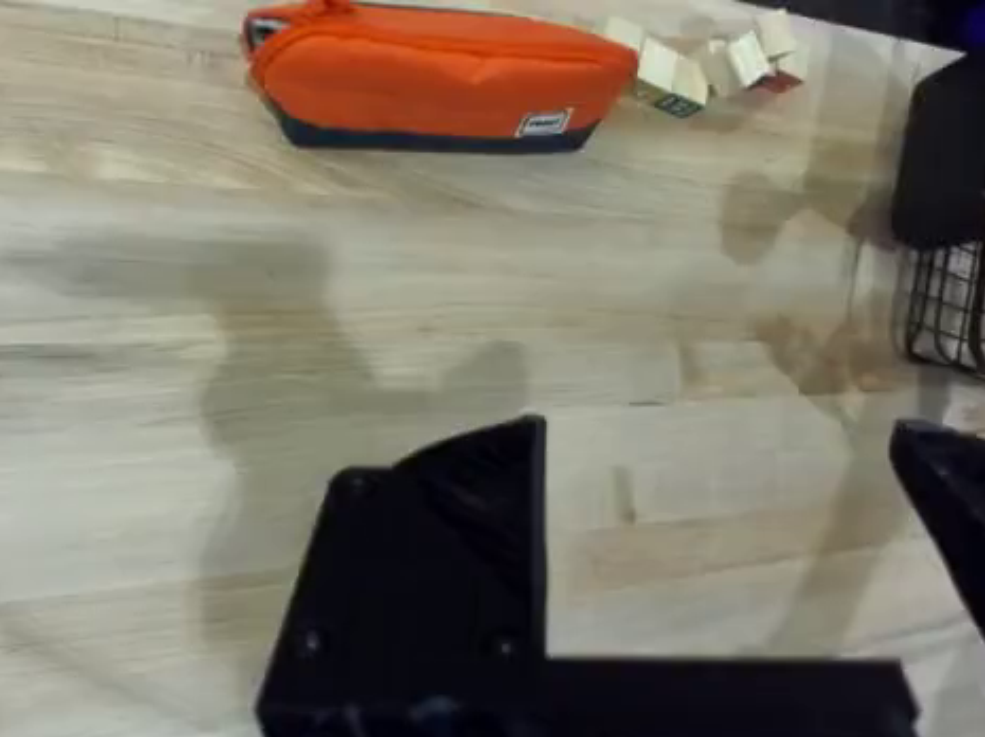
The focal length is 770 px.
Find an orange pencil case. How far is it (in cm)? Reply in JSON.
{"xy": [439, 77], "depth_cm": 42.4}
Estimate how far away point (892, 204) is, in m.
0.65
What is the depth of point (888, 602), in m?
0.70
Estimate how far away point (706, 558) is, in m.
0.61
